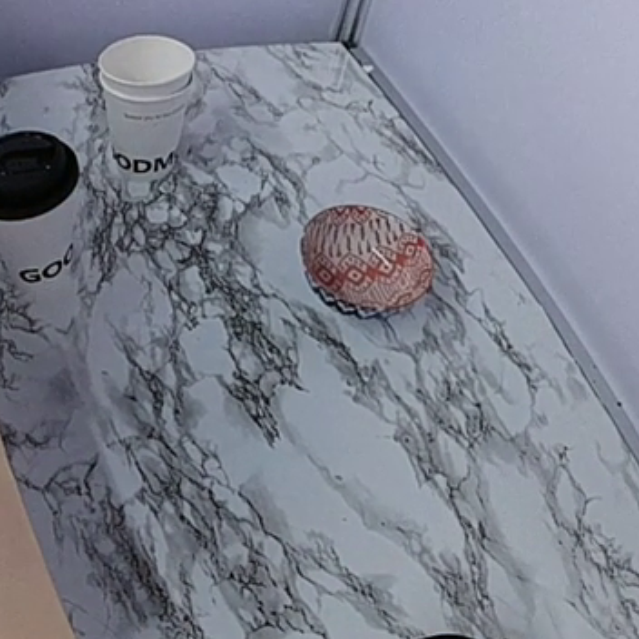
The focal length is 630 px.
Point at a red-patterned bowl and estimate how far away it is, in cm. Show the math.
Position in the image: (367, 260)
Edges: (304, 261), (432, 261)
Span in the image = 432 - 304 = 128 px
Actual span ≈ 11.3 cm
Distance from the camera = focal length × actual span / span in the image = 630 × 11.3 / 128 = 55.6 cm
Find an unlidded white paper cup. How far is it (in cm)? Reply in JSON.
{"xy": [144, 71], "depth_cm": 51.3}
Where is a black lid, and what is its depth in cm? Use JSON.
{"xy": [24, 175], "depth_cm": 40.6}
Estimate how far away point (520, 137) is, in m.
0.63
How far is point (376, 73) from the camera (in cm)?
81.8
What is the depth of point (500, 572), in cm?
45.9
